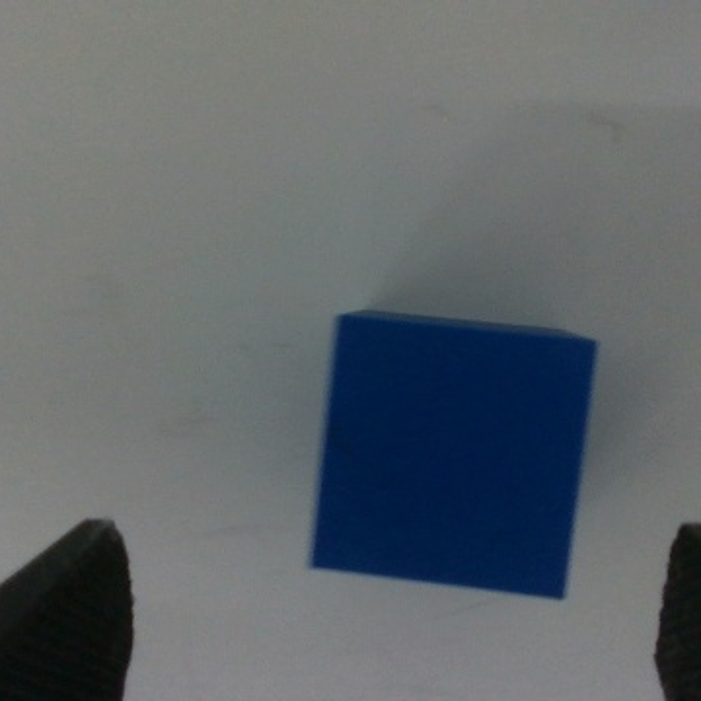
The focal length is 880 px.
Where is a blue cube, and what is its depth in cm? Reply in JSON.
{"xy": [454, 452], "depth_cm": 16.1}
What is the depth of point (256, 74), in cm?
21.3
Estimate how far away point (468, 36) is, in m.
0.207
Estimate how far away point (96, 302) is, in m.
0.220
